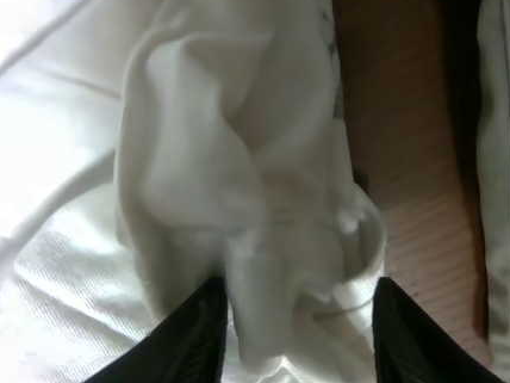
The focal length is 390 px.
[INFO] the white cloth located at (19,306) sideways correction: left 8.6cm
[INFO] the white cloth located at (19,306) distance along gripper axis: 1.7cm
